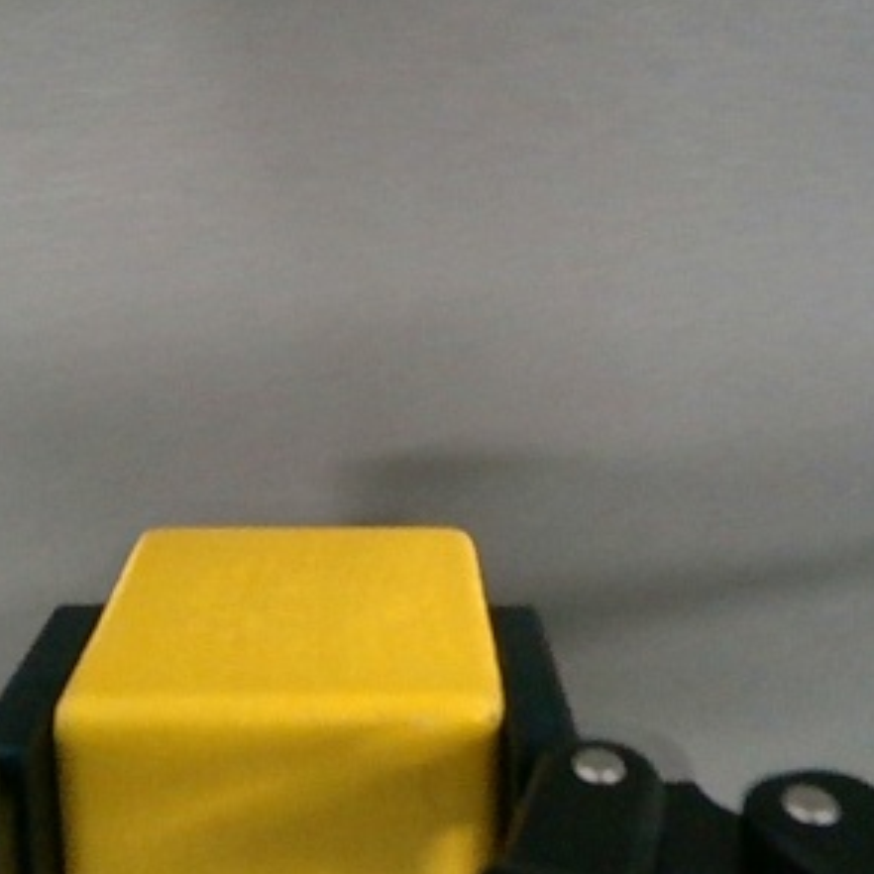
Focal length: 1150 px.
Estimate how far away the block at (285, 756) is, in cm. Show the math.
Real size: about 4.8 cm
Edges: (57, 756), (494, 756)
Size in the image = 494 - 57 = 437 px
Distance from the camera = focal length * real size / size in the image = 1150 * 4.8 / 437 = 12.6 cm
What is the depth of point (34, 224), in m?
0.207
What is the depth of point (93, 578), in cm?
21.5
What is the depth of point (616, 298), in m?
0.202
